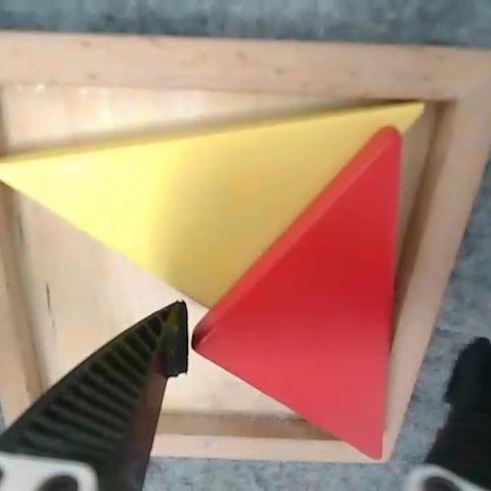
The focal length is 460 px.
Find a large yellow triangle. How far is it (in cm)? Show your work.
Position in the image: (182, 205)
Opposite edges: (203, 129), (226, 290)
Span in pixels = √((226 - 203)² + (290 - 129)²) = 163 px
Physical span ≈ 4.1 cm
Distance = focal length · physical span / span in pixels = 460 · 4.1 / 163 = 11.6 cm
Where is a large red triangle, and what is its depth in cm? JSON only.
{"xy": [324, 307], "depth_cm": 11.4}
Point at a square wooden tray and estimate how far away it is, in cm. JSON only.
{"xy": [212, 61], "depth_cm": 9.7}
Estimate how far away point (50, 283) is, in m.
0.132
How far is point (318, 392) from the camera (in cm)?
12.6
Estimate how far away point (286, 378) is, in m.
0.122
